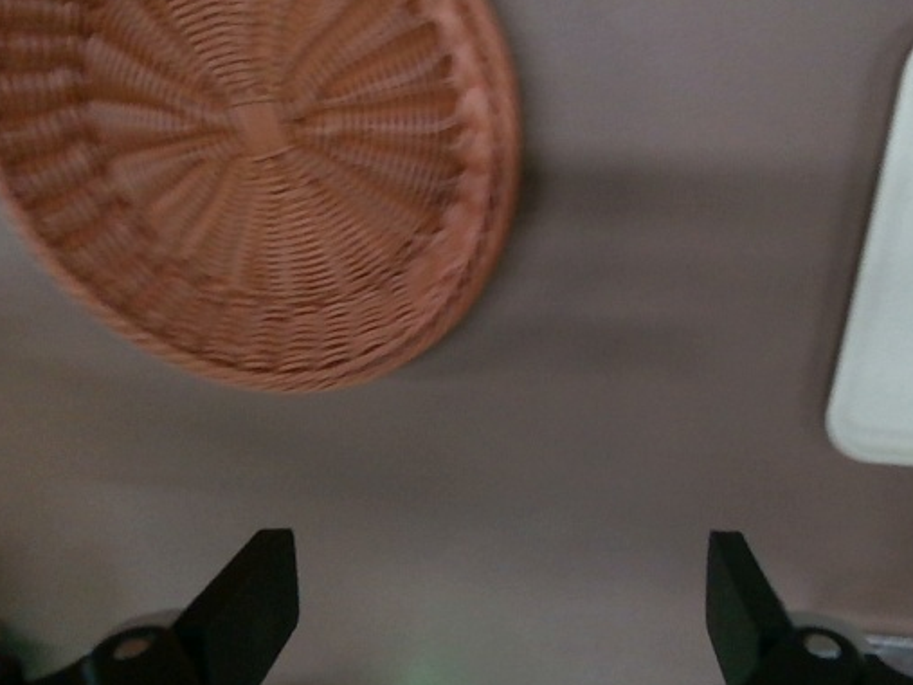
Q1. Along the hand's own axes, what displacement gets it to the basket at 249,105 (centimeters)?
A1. 15.8 cm to the left / 12.9 cm up / 24.7 cm forward

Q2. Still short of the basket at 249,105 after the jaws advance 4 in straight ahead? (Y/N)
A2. Y

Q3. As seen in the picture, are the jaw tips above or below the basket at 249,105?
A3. below

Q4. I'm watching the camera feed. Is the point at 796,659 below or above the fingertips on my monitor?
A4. below

